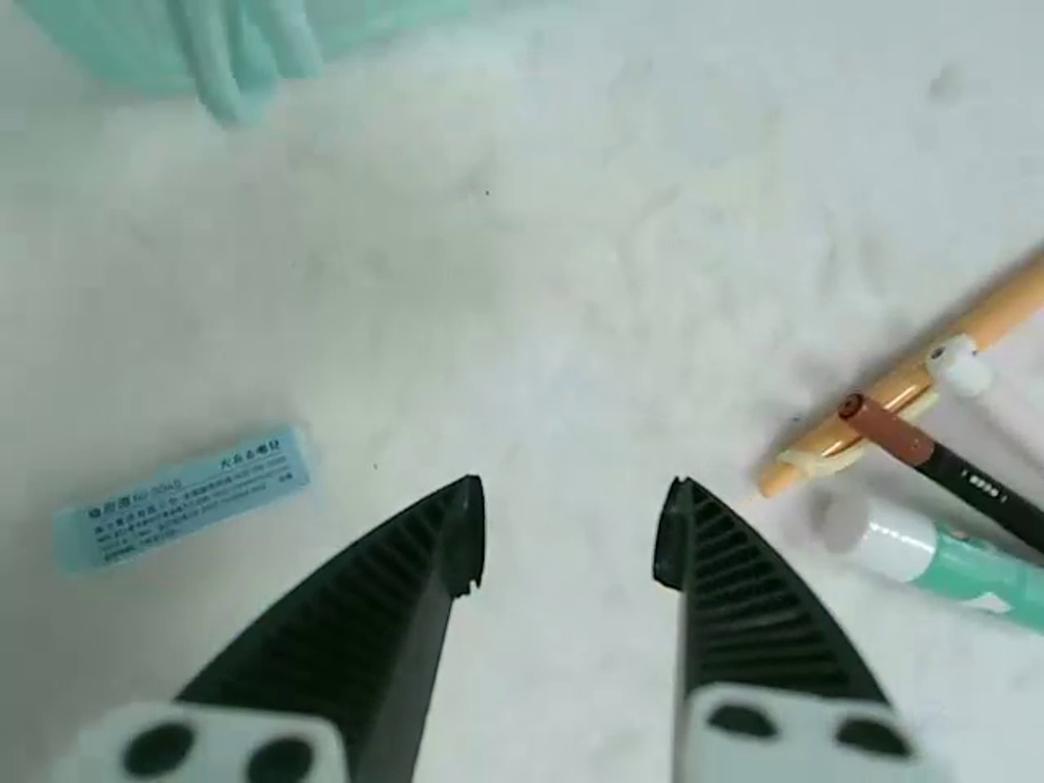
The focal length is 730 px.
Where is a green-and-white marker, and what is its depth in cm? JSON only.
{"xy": [955, 570], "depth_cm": 19.6}
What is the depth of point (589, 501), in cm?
20.3
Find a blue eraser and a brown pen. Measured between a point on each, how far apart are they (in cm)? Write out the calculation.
Blue eraser: at (181, 498), depth ~ 17.6 cm
Brown pen: at (955, 473), depth ~ 20.0 cm
Difference across the image ~ 19.8 cm
Depth difference = 20.0 - 17.6 = 2.4 cm
Distance = sqrt(difference across the image**2 + depth difference**2) = sqrt(19.8**2 + 2.4**2) = 19.9 cm
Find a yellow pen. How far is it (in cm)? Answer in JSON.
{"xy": [915, 384], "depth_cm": 21.0}
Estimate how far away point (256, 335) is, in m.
0.192
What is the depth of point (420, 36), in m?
0.205
